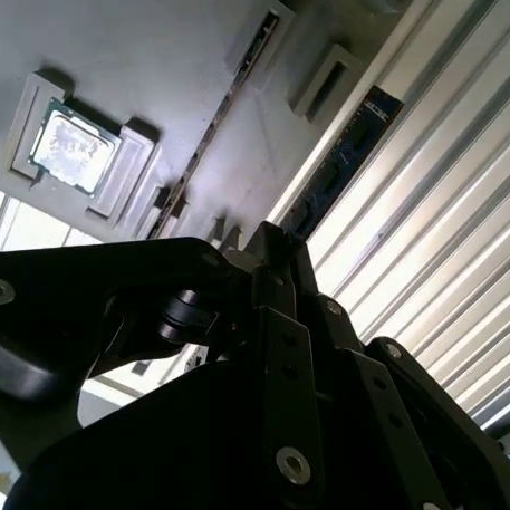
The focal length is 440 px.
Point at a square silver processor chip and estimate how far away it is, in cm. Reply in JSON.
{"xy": [75, 151], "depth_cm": 22.0}
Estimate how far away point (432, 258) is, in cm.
27.5
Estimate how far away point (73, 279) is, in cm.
8.3
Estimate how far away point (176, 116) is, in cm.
22.3
